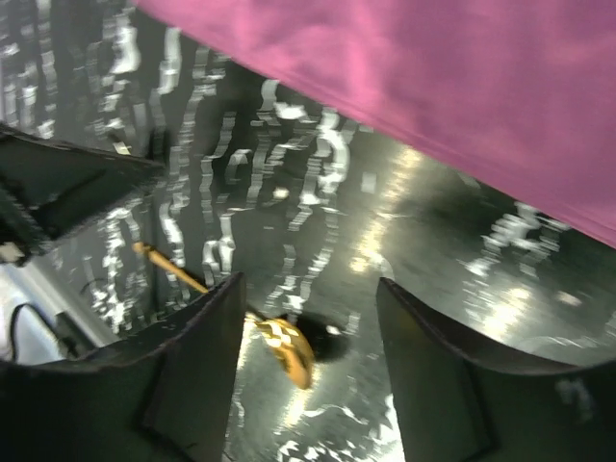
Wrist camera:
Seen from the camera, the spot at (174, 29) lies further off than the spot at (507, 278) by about 8.0 cm.
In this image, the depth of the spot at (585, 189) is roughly 14.3 cm.
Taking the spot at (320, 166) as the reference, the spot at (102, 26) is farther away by 8.1 cm.
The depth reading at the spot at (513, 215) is 16.1 cm.
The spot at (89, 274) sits 41.5 cm from the camera.
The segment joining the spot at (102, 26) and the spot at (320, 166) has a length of 22.5 cm.
